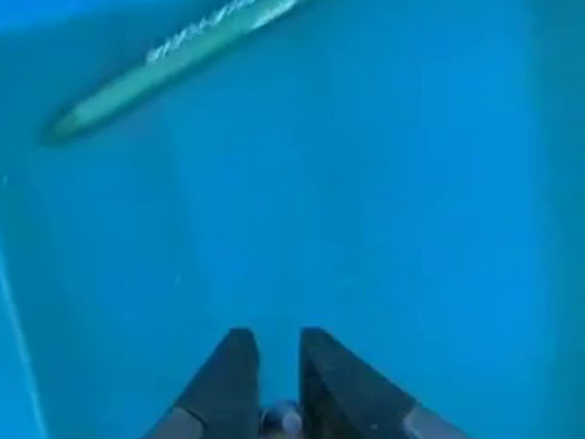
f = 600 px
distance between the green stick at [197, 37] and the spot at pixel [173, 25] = 0.9 cm
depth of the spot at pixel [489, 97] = 14.7 cm
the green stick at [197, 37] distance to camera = 14.5 cm
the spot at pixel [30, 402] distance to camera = 17.8 cm
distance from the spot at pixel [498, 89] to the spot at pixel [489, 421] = 8.6 cm
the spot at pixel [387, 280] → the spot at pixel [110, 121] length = 8.4 cm
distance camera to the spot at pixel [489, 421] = 16.4 cm
